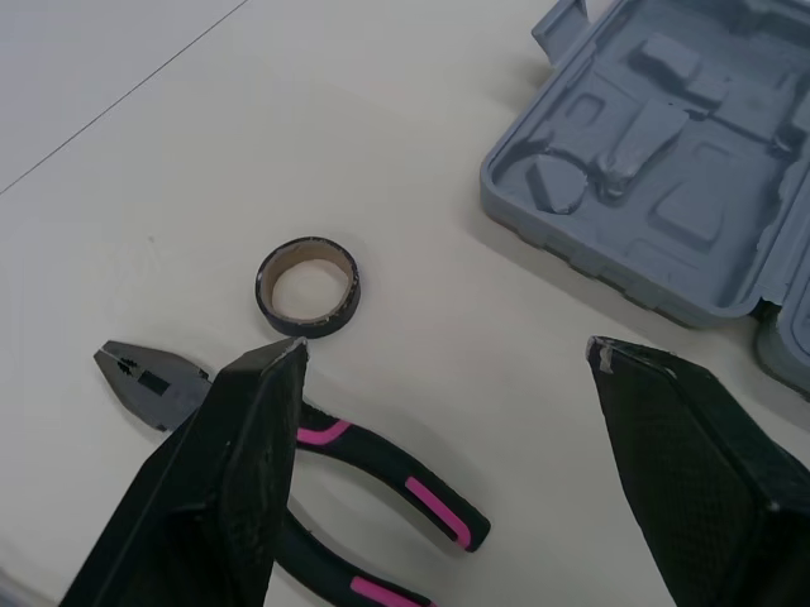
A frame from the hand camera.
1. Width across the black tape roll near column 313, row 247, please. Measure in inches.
1.6 in, roughly.
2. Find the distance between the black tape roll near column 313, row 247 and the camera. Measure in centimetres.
The camera is 20.9 cm from the black tape roll near column 313, row 247.
